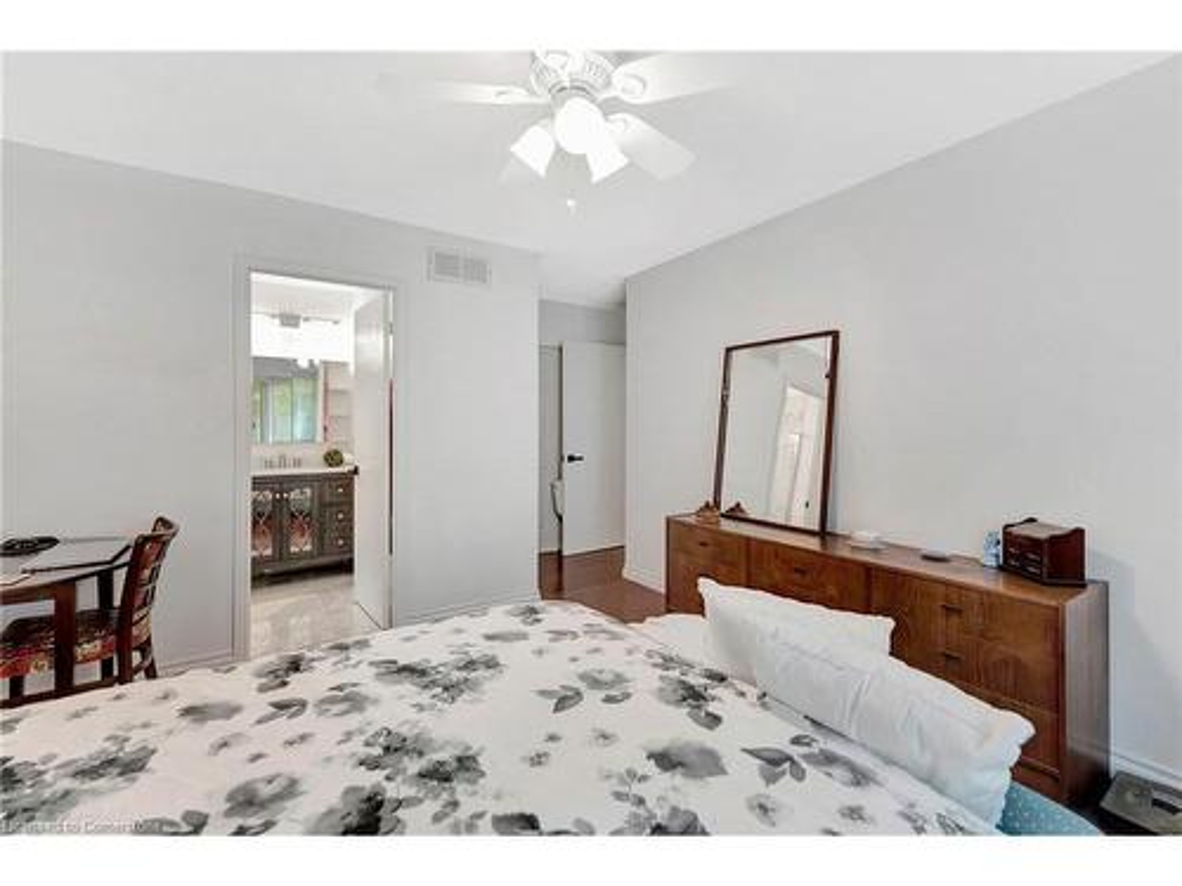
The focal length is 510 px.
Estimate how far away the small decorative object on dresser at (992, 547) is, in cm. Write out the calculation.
Edges: (994, 530), (990, 567)
Real span ≈ 15.1 cm
Span in pixels = √((994 − 990)² + (567 − 530)²) = 37 px
Depth = focal length × real span ÷ span in pixels = 510 × 15.1 ÷ 37 = 208.1 cm
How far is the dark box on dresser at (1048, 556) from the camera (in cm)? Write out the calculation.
Edges: (1001, 552), (1086, 552)
Real span ≈ 29.9 cm
Span in pixels = 1086 − 1001 = 85 px
Depth = focal length × real span ÷ span in pixels = 510 × 29.9 ÷ 85 = 179.4 cm
